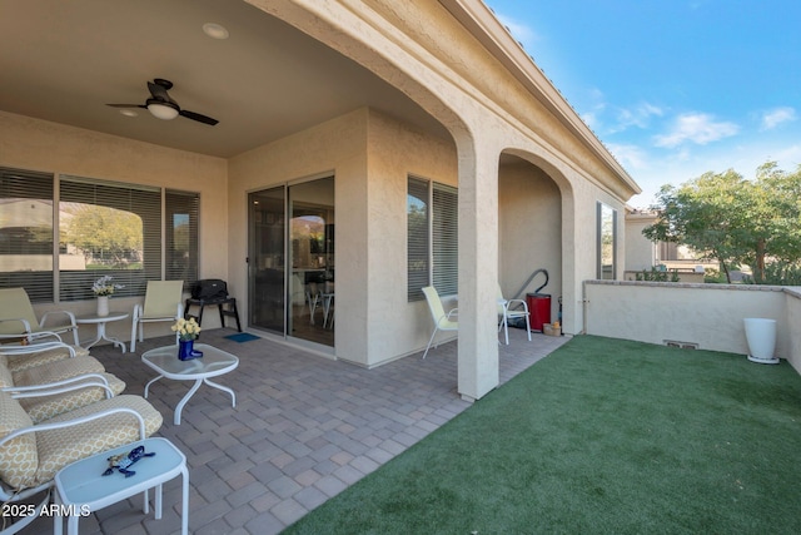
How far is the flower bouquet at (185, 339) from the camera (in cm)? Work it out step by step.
Edges: (182, 317), (191, 359)
Physical size ≈ 39.6 cm
Size in the image = √((191 − 182)² + (359 − 317)²) = 43 px
Focal length ≈ 350 px
Depth = focal length × physical size / size in the image = 350 × 39.6 / 43 = 322.3 cm
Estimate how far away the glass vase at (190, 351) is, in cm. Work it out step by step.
Edges: (177, 353), (203, 353)
Physical size ≈ 23.4 cm
Size in the image = 203 − 177 = 26 px
Depth = focal length × physical size / size in the image = 350 × 23.4 / 26 = 315.0 cm
